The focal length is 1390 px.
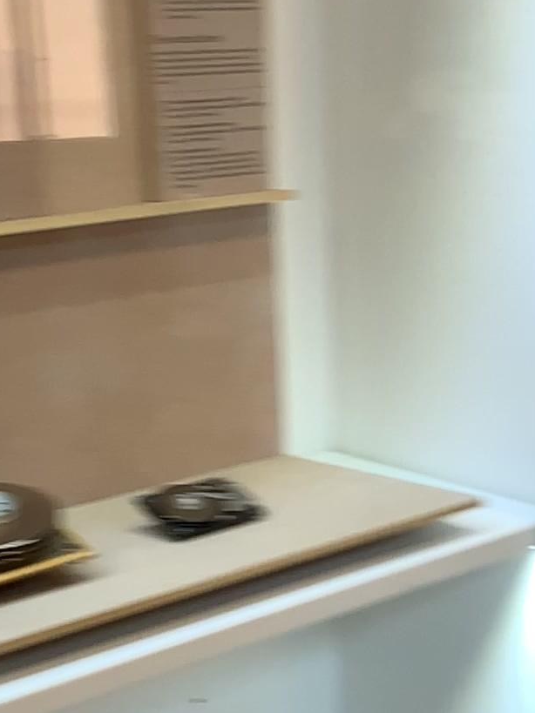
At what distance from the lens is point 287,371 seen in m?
1.54

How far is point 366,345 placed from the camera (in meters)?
1.58

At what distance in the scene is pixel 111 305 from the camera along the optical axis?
1409mm

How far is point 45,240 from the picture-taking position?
1364mm

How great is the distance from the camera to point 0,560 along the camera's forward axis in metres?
1.14

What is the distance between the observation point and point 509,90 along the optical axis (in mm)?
1383

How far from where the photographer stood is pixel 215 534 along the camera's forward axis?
1265mm

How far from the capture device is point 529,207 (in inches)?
53.3

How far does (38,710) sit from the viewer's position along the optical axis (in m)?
1.06
